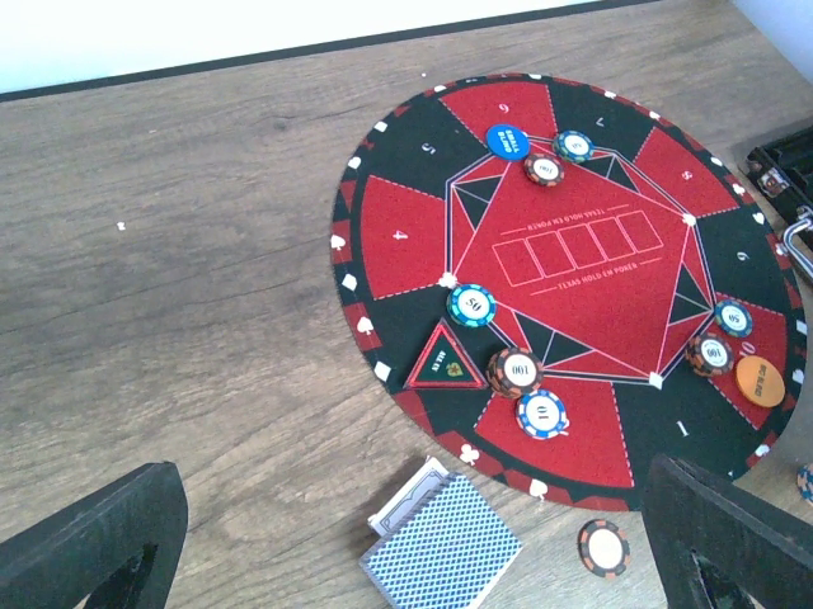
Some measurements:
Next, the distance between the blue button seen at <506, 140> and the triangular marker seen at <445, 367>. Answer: 273 mm
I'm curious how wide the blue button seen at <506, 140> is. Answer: 47 mm
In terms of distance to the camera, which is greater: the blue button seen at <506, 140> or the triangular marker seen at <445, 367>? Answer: the blue button
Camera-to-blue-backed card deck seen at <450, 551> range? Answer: 324 mm
